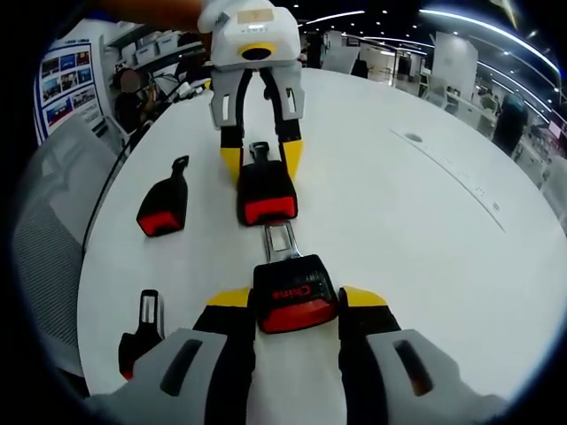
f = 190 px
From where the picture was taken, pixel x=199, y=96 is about 71.8 cm away.
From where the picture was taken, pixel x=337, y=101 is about 46.3 cm away.
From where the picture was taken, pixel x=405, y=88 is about 334.6 cm away.
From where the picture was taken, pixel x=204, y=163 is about 25.3 cm away.
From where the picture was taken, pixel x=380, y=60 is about 358.7 cm away.
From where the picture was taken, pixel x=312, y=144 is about 26.9 cm away.
